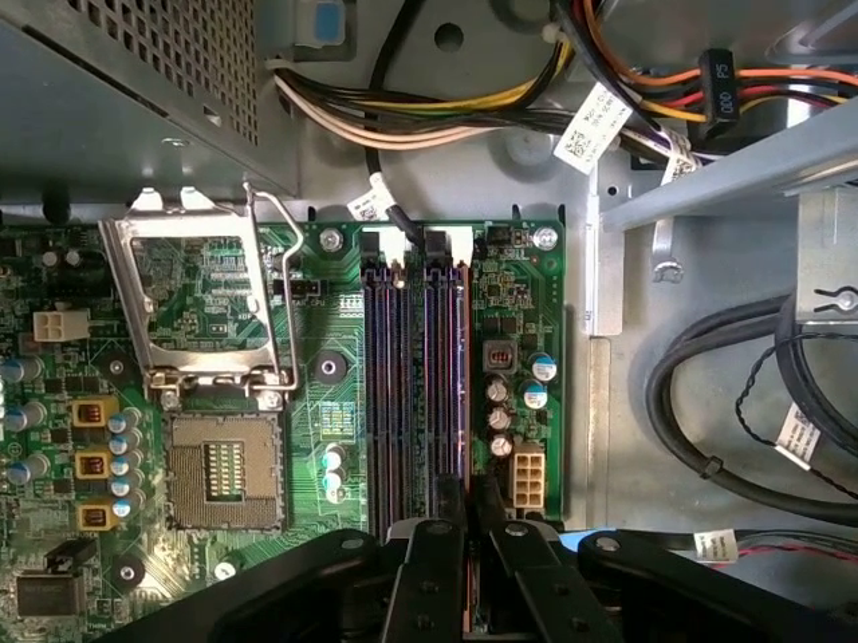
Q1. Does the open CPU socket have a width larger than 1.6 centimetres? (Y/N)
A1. Y

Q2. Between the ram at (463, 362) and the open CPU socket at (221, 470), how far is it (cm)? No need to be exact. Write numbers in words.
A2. Nine centimetres

